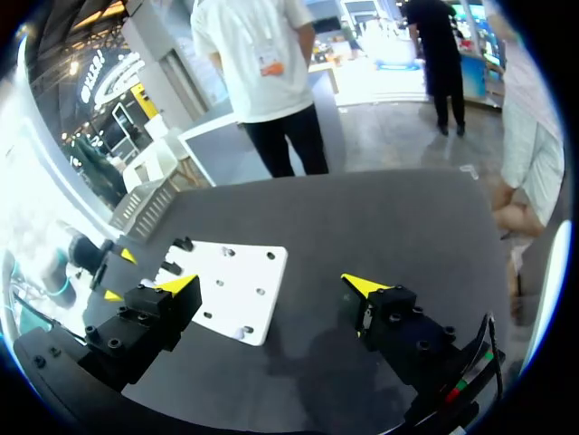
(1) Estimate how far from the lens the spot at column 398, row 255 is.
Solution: 0.224 meters
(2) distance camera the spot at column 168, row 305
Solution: 0.064 meters
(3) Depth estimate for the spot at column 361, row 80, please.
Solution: 2.156 meters
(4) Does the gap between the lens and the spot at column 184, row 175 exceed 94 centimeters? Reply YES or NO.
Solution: YES
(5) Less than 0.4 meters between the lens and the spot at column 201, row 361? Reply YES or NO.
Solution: YES
